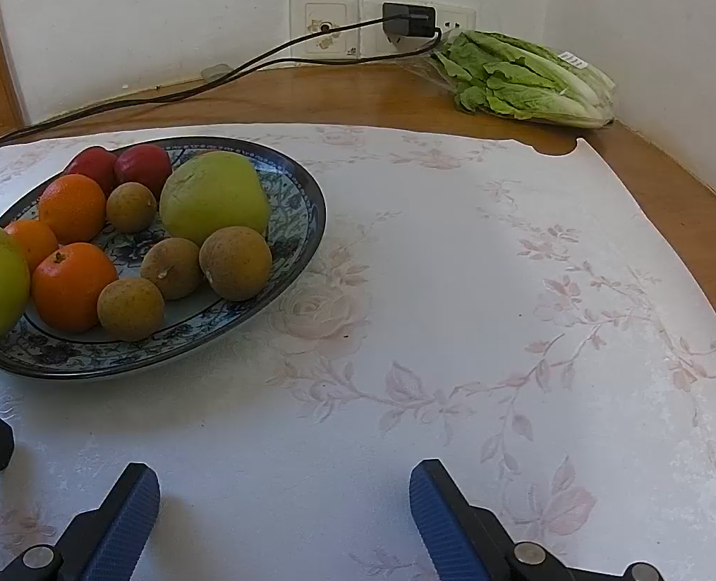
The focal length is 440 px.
Query: Please estimate how far pixel (60, 521) lies from pixel (276, 247).
1) 71 millimeters 2) 503 millimeters 3) 137 millimeters 4) 262 millimeters
Result: 3) 137 millimeters
Query: How distant is pixel (638, 219) from pixel (120, 316)?
1) 515 millimeters 2) 309 millimeters
Result: 2) 309 millimeters
Query: From the camera, how far is pixel (415, 400)?
1) 219 millimeters 2) 92 millimeters 3) 142 millimeters
Result: 3) 142 millimeters
